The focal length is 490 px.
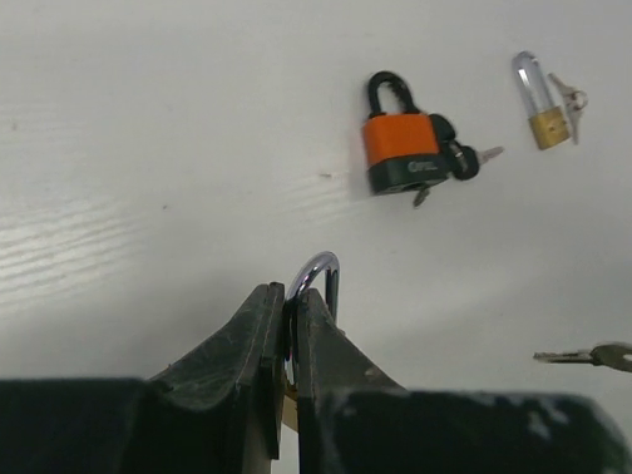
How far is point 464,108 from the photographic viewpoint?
336 millimetres

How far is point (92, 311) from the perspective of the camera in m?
0.208

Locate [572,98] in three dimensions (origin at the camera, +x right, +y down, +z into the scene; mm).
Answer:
(207, -112, 396)

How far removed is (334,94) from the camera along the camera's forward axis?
28.4cm

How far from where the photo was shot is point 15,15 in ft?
0.682

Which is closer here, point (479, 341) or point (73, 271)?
point (73, 271)

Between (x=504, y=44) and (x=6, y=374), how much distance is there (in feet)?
1.222

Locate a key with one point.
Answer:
[603,358]

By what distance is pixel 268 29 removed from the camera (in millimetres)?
268

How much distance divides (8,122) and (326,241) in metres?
0.159

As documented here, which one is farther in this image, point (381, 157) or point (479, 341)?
point (479, 341)

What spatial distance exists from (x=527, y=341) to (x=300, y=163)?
0.203 meters

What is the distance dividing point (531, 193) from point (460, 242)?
0.271 ft

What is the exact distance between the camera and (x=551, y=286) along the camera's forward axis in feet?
1.170

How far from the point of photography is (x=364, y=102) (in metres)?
0.294

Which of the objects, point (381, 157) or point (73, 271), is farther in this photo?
point (381, 157)

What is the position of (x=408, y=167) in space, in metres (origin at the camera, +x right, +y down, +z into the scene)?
(0.051, -0.039, 0.275)

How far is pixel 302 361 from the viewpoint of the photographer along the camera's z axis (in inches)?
3.46
